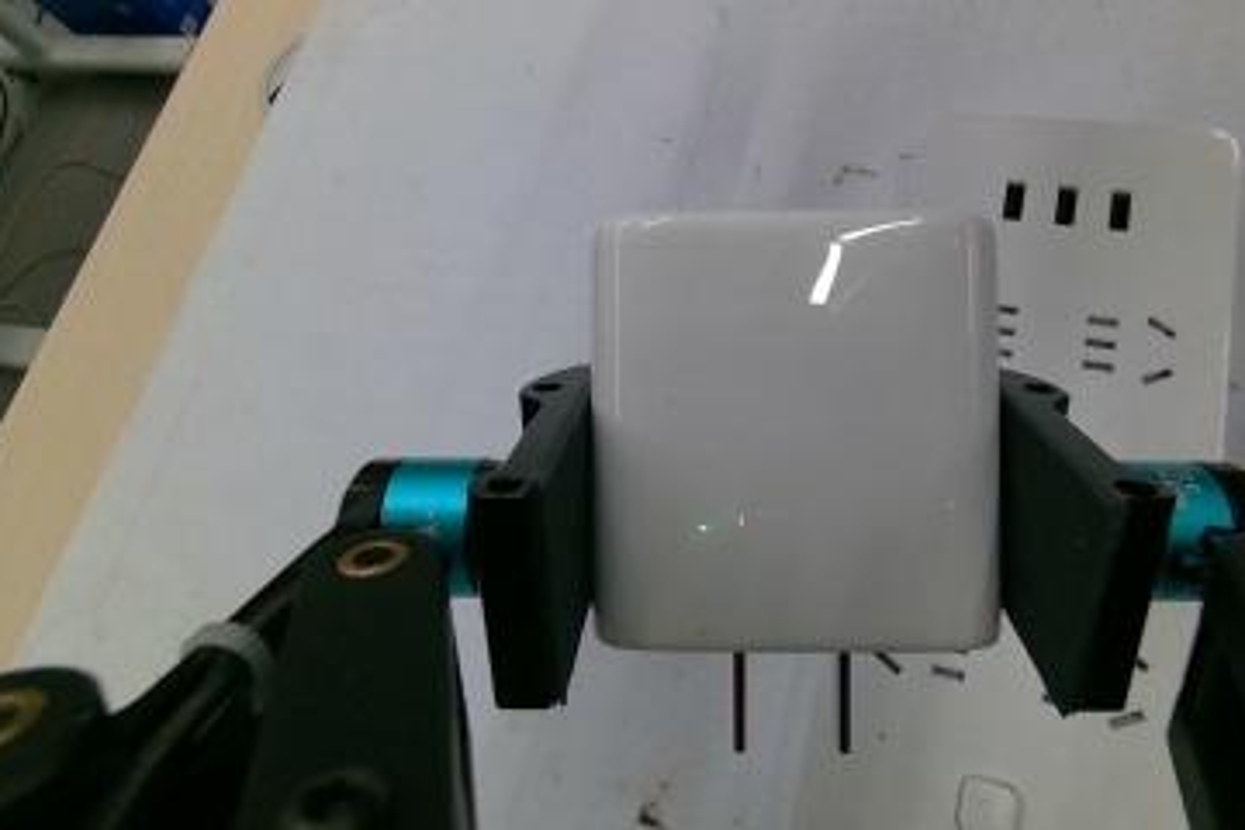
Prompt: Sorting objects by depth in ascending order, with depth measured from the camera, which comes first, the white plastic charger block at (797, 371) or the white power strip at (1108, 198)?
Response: The white plastic charger block.

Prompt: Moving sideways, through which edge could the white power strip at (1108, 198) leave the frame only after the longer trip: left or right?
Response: Left.

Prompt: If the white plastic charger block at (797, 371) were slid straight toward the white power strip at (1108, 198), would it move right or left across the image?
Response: Right.

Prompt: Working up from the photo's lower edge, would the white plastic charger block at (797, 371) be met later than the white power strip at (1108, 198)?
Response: No.

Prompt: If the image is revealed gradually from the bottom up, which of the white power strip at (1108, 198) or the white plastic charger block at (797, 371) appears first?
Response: The white plastic charger block.

